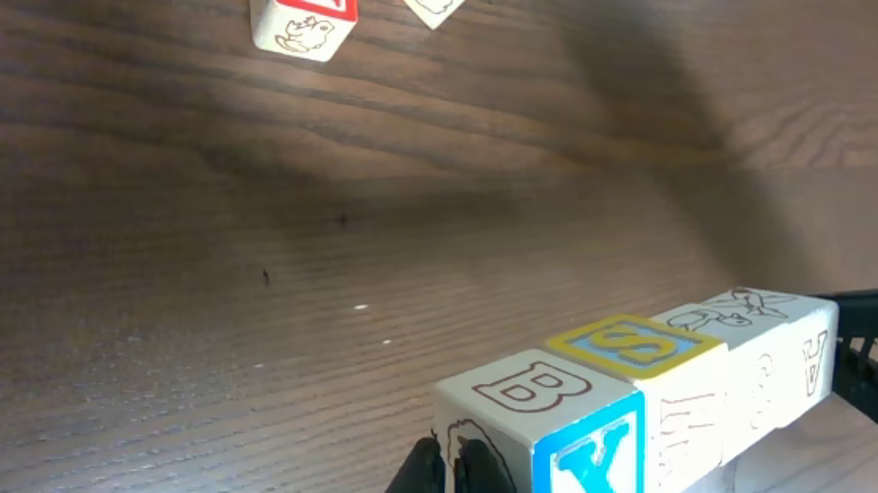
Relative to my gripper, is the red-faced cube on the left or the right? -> left
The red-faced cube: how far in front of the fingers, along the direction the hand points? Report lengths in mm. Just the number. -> 130
